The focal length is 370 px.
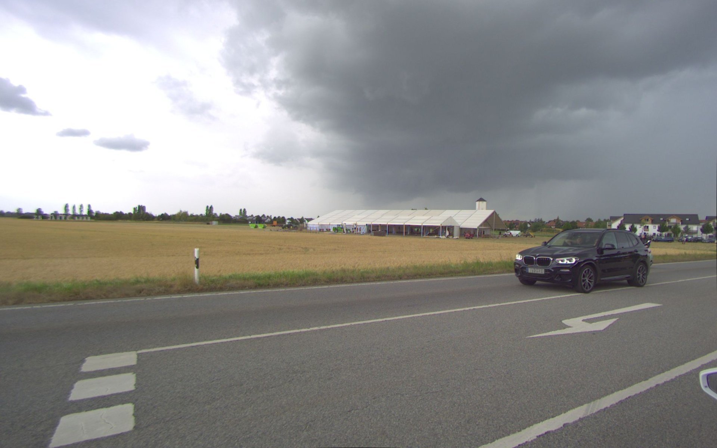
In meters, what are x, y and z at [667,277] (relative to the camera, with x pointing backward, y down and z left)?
(-12.41, 1.63, -10.32)

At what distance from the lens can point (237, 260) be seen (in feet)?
52.8

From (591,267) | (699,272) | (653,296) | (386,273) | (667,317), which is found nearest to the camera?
(667,317)

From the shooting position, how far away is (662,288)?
9.93m

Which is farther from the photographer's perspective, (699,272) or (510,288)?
(699,272)

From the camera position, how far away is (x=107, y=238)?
111 feet

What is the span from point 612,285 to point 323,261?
10.5 meters

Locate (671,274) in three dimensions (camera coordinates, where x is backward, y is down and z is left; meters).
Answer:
(-13.44, 1.66, -11.35)

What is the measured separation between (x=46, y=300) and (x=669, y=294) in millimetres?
13614

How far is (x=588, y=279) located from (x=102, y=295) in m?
12.0

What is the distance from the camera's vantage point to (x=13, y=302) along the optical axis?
6838mm

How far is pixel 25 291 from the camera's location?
7.42m

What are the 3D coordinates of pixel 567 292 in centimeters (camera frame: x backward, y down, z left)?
(-894, 153, -502)

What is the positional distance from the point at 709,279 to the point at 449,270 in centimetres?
819

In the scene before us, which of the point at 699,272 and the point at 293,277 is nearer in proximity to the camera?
the point at 293,277

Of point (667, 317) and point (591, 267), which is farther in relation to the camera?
point (591, 267)

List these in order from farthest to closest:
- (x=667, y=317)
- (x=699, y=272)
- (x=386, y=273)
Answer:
(x=699, y=272)
(x=386, y=273)
(x=667, y=317)

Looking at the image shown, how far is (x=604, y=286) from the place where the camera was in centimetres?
1010

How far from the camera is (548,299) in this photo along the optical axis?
26.7ft

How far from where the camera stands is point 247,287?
904 centimetres

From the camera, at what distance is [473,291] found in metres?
8.90

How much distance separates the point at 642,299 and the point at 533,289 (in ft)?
7.34

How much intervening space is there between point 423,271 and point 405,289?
3700 millimetres
